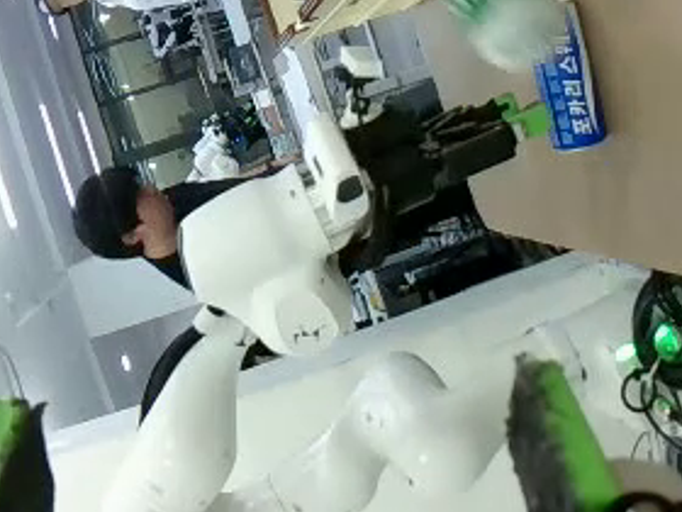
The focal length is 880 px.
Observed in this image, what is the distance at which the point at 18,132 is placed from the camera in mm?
5479

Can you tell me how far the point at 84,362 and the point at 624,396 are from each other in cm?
497.6

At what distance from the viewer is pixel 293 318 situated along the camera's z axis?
739 mm

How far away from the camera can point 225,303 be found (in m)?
0.756

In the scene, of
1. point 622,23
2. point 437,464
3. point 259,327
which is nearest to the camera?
point 622,23

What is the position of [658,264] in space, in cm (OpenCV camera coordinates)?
(29.7, 1.2, 78.3)

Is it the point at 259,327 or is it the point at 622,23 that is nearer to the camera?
the point at 622,23

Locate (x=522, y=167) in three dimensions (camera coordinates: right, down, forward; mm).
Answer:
(223, -106, 1053)

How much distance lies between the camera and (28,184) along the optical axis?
548.1 cm

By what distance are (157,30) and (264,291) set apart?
5352 millimetres

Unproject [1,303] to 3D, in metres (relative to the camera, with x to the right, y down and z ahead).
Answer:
(-1.744, 0.271, 4.286)

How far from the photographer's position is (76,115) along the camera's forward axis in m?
5.764

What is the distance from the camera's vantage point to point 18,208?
5104 mm

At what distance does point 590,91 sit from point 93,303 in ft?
17.518

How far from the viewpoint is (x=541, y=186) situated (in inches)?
39.71

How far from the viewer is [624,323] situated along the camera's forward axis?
107.2 centimetres

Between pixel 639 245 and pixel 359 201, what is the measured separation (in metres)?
0.286

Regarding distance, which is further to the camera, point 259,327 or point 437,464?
point 437,464

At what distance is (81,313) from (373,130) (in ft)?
17.889

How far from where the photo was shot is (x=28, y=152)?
560.3cm

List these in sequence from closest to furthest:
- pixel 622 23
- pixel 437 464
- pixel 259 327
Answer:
pixel 622 23
pixel 259 327
pixel 437 464

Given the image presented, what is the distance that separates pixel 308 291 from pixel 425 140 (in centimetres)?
16.4
